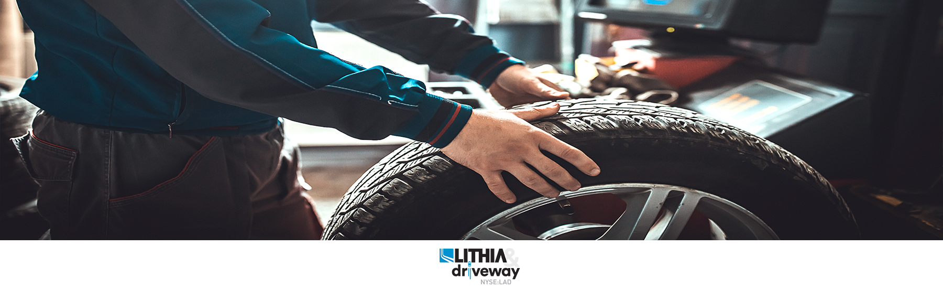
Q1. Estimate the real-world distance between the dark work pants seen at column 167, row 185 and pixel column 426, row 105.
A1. 401 millimeters

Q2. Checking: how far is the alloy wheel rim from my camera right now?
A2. 701 millimeters

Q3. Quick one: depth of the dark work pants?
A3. 752 millimeters

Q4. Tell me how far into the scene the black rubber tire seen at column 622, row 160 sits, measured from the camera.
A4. 660 millimeters

